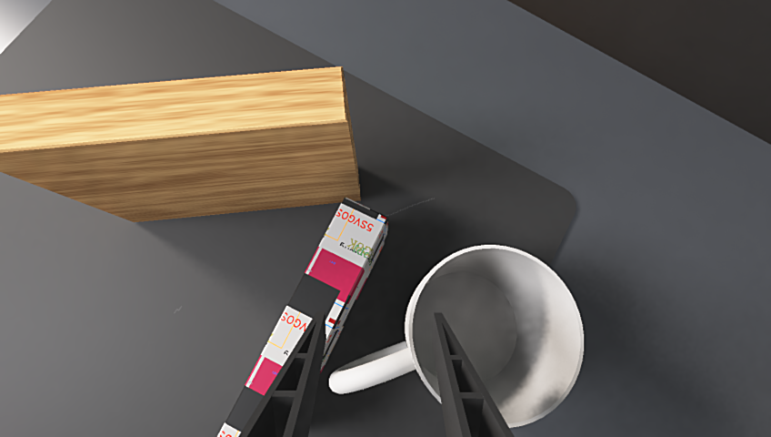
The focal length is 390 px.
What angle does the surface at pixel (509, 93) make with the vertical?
90°.
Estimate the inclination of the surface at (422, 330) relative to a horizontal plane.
0°.
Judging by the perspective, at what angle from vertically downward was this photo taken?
14°.
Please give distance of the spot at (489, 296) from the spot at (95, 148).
0.212 m.
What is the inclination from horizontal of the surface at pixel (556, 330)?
88°.
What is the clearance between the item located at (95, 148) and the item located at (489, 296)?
0.064 m.
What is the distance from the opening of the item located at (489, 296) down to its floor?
0.071 m.
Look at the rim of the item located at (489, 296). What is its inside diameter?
0.072 m.
